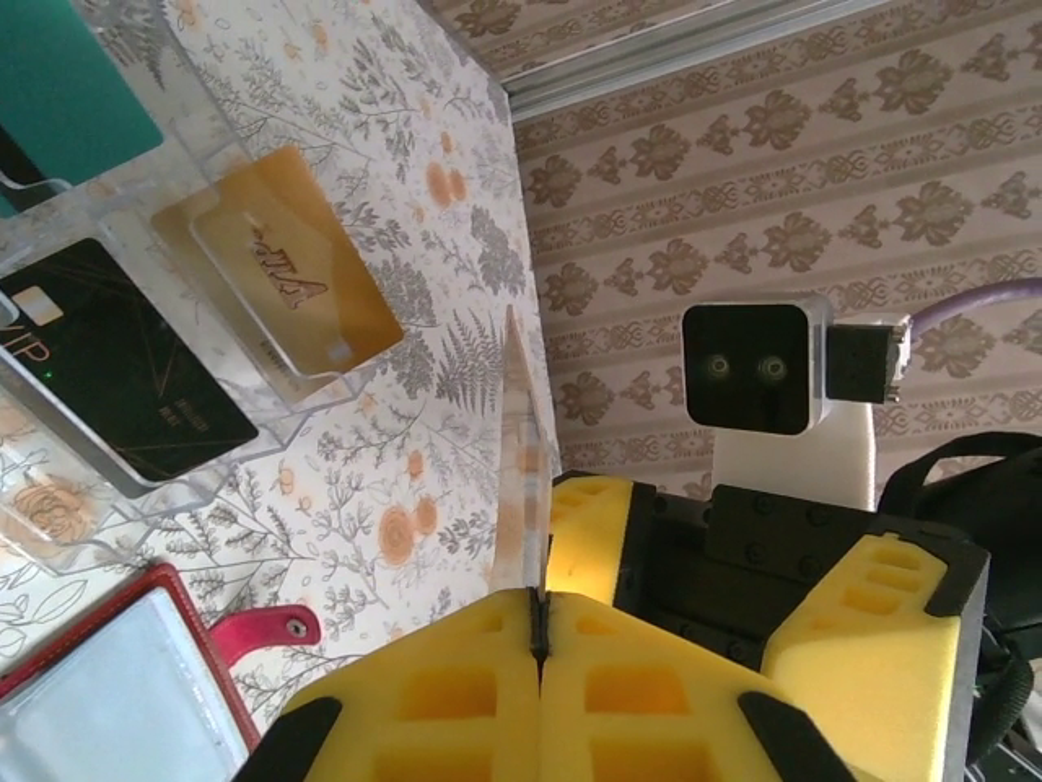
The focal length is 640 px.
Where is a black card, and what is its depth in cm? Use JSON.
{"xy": [114, 367], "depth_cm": 20.7}
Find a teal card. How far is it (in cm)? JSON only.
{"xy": [65, 90], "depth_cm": 17.2}
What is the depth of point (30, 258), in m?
0.186
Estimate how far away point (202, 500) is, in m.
0.290
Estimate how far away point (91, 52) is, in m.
0.171
